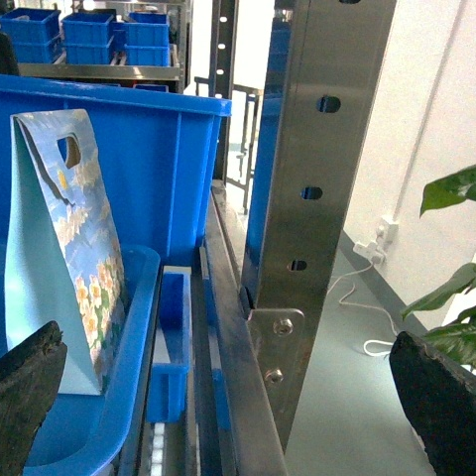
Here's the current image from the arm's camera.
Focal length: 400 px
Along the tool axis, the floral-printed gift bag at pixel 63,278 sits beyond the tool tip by 104 mm.
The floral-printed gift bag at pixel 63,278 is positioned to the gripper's left.
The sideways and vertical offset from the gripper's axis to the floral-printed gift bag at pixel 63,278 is 82 mm left and 55 mm down.
